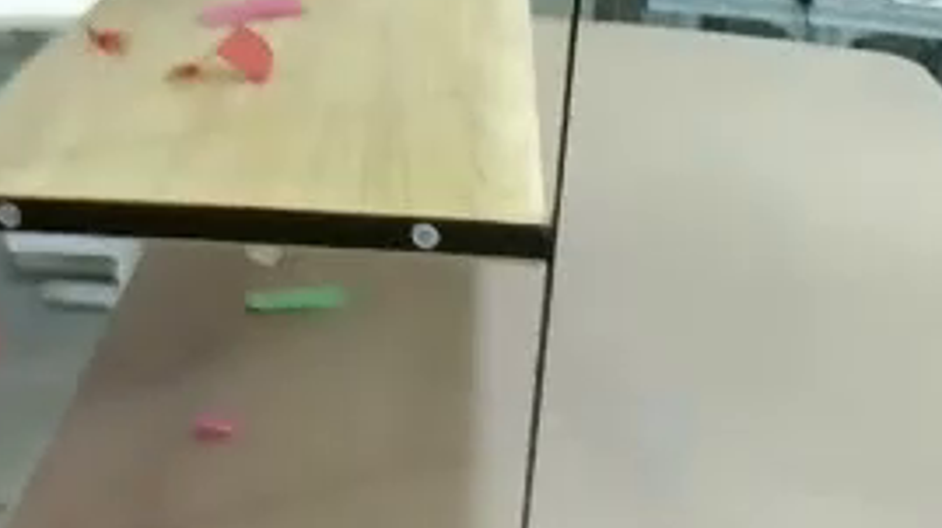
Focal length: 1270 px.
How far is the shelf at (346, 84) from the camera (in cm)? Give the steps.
Actual size ≈ 19.8 cm
Endpoints: (21, 69), (539, 93)
Size in pixels = √((539 - 21)² + (93 - 69)²) = 519 px
Depth = focal length · actual size / size in pixels = 1270 · 19.8 / 519 = 48.5 cm
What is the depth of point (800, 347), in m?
0.653
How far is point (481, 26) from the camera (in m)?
0.538
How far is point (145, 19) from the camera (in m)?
0.510
